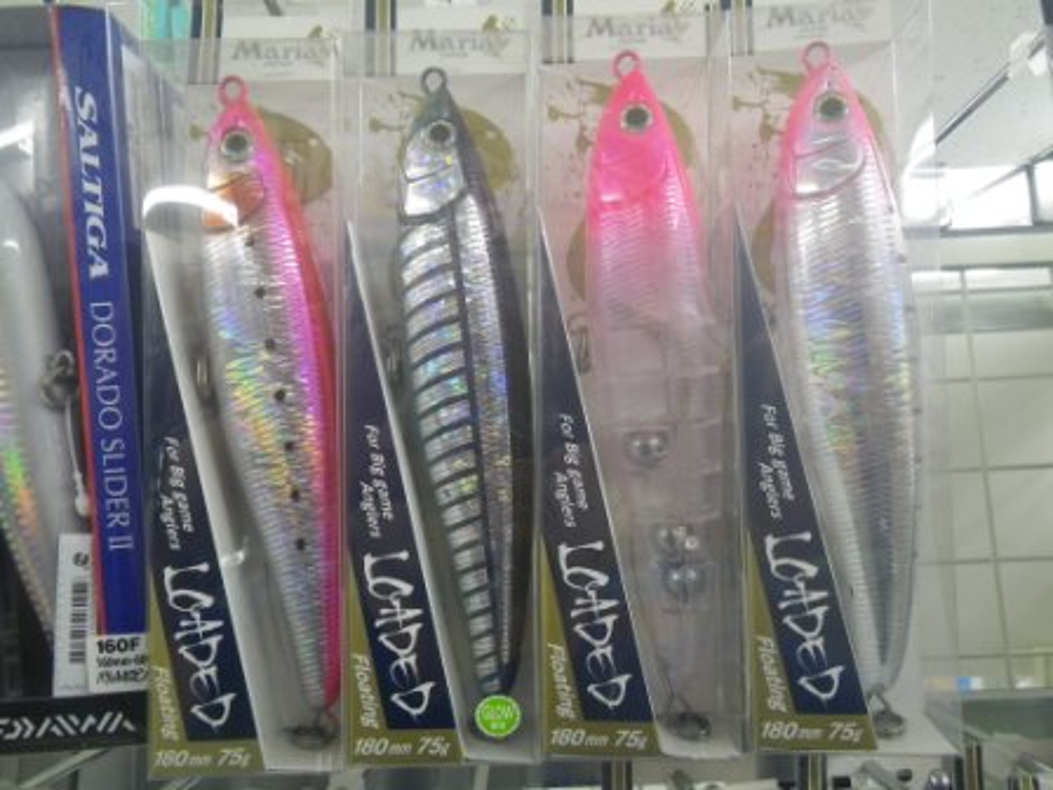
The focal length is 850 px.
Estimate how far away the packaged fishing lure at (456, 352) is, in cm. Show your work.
Edges: (452, 31), (465, 759)
Actual size ≈ 21.6 cm
Size in the image = √((465 - 452)² + (759 - 31)²) = 728 px
Depth = focal length × actual size / size in the image = 850 × 21.6 / 728 = 25.2 cm
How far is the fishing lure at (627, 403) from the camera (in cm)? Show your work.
Edges: (631, 50), (645, 752)
Actual size ≈ 20.4 cm
Size in the image = √((645 - 631)² + (752 - 50)²) = 702 px
Depth = focal length × actual size / size in the image = 850 × 20.4 / 702 = 24.7 cm
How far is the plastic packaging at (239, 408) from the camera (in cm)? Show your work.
Edges: (239, 41), (243, 766)
Actual size ≈ 21.3 cm
Size in the image = √((243 - 239)² + (766 - 41)²) = 725 px
Depth = focal length × actual size / size in the image = 850 × 21.3 / 725 = 25.0 cm
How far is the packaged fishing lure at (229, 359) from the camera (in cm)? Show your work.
Edges: (256, 41), (266, 770)
Actual size ≈ 21.5 cm
Size in the image = √((266 - 256)² + (770 - 41)²) = 729 px
Depth = focal length × actual size / size in the image = 850 × 21.5 / 729 = 25.1 cm
